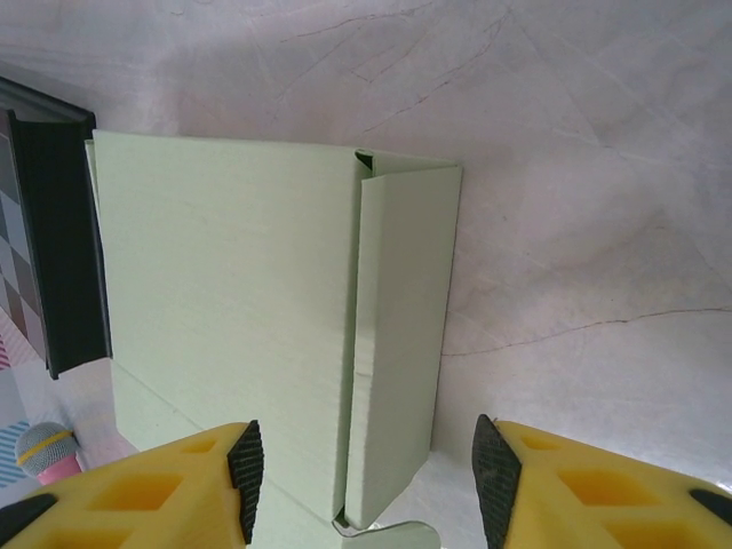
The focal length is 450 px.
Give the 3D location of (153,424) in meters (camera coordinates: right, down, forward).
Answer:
(-0.091, 0.065, 0.196)

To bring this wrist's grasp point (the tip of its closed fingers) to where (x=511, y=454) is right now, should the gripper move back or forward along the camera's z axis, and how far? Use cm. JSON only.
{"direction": "back", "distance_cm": 2.0}

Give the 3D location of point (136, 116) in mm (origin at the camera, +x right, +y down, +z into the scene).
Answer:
(-119, -85, 237)

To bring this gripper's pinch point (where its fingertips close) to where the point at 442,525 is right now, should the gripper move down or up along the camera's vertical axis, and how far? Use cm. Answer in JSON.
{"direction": "down", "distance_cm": 5.6}

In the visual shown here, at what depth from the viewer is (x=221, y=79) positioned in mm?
184

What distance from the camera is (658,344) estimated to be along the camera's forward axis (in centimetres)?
10.4

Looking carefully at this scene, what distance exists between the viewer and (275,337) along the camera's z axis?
5.01 inches

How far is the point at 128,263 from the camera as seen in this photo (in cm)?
18.2

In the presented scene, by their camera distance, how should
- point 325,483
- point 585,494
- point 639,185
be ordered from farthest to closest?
point 325,483 → point 639,185 → point 585,494

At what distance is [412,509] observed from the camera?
172 millimetres

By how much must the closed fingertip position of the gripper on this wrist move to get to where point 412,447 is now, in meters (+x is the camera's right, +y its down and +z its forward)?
(0.015, 0.019, 0.049)

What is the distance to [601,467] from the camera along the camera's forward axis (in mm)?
69

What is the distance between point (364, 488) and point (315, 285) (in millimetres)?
57

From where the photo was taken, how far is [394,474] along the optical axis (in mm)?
135

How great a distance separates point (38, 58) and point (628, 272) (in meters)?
0.38

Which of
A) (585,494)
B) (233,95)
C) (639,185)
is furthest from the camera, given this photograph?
(233,95)

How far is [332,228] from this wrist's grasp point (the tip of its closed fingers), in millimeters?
49

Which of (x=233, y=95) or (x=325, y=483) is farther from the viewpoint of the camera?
(x=233, y=95)

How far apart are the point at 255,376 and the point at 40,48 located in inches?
12.02

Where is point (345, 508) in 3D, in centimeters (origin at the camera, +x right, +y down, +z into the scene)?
(-0.4, 6.5, 12.5)

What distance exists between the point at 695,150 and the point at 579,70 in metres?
0.03

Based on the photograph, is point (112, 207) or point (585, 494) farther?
point (112, 207)

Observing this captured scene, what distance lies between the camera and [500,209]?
121mm

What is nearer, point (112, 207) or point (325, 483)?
point (325, 483)

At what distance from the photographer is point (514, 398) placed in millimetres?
132

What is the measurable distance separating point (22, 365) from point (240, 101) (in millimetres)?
608
